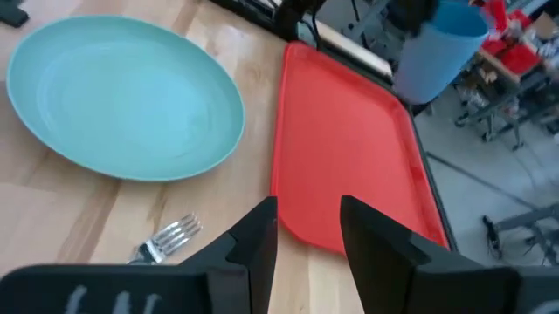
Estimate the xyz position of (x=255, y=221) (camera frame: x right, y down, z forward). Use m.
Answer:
(-0.007, 0.018, 0.080)

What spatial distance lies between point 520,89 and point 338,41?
293.3 centimetres

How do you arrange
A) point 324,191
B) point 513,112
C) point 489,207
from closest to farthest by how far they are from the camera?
point 324,191 < point 489,207 < point 513,112

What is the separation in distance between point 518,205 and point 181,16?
12.511 feet

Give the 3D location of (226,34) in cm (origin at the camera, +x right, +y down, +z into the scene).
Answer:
(-10.0, -23.0, 51.8)

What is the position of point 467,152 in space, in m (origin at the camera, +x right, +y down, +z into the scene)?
(2.022, -0.072, 3.027)

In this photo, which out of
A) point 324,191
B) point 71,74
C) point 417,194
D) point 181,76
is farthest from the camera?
point 417,194

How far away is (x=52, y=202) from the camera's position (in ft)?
0.82

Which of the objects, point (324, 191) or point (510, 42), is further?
point (510, 42)

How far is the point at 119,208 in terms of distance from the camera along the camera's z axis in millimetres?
276

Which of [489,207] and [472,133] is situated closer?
[489,207]

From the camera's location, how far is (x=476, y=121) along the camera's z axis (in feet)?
11.71

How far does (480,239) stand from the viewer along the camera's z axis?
7.468ft

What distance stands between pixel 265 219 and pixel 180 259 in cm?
23.6

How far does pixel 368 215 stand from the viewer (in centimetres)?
8.5

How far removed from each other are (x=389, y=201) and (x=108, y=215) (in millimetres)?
431

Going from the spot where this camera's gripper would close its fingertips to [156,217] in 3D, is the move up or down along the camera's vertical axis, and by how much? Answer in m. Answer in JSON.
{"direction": "down", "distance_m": 0.042}

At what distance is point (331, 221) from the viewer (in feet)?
1.34

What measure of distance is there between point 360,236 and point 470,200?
3001 millimetres

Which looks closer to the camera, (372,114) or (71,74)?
(71,74)

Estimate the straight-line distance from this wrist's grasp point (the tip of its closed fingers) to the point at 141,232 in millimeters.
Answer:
228

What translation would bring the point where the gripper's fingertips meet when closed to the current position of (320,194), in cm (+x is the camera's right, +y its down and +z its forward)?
(5.0, 3.6, 31.6)

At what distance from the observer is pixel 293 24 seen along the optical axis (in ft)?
1.95

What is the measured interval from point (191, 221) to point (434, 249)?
28.0cm

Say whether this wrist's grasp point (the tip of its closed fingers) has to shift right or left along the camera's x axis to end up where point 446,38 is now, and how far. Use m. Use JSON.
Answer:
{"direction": "right", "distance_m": 0.154}

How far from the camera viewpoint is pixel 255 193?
36.8 centimetres

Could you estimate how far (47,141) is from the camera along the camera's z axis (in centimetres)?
24.7
